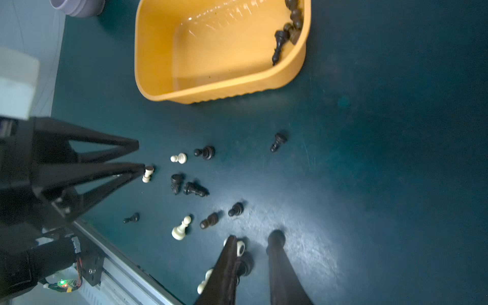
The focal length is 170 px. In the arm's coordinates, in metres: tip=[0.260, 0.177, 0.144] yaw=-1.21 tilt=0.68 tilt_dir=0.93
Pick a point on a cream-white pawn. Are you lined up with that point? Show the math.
Cream-white pawn: pixel (178, 233)
Spot straight below the gripper: (291, 201)
Gap right in the image ≈ -0.175 m
Gap up in the image ≈ -0.058 m
Image right, in the arm's axes = (cos(yaw), sin(yaw)) = (cos(-1.21), sin(-1.21)) = (0.353, -0.936)
Image up, in the arm's axes = (-sin(yaw), cos(yaw)) = (0.936, 0.353)
Move = gap right × image right + gap up × image up = -0.175 × (0.353, -0.936) + (-0.058) × (0.936, 0.353) = (-0.116, 0.143) m
Target = tip + move = (0.260, 0.177) + (-0.116, 0.143) = (0.144, 0.320) m
Length of the move = √((-0.116)² + 0.143²) = 0.184 m
Lined up (within 0.02 m)? 0.184 ≥ 0.02, so no
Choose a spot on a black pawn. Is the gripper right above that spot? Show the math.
Black pawn: pixel (212, 219)
Spot straight below the gripper: (291, 201)
Gap right in the image ≈ -0.114 m
Gap up in the image ≈ -0.033 m
Image right, in the arm's axes = (cos(yaw), sin(yaw)) = (cos(-1.21), sin(-1.21)) = (0.353, -0.936)
Image up, in the arm's axes = (-sin(yaw), cos(yaw)) = (0.936, 0.353)
Move = gap right × image right + gap up × image up = -0.114 × (0.353, -0.936) + (-0.033) × (0.936, 0.353) = (-0.071, 0.095) m
Target = tip + move = (0.260, 0.177) + (-0.071, 0.095) = (0.189, 0.272) m
Length of the move = √((-0.071)² + 0.095²) = 0.119 m
Lined up (within 0.02 m)? 0.119 ≥ 0.02, so no
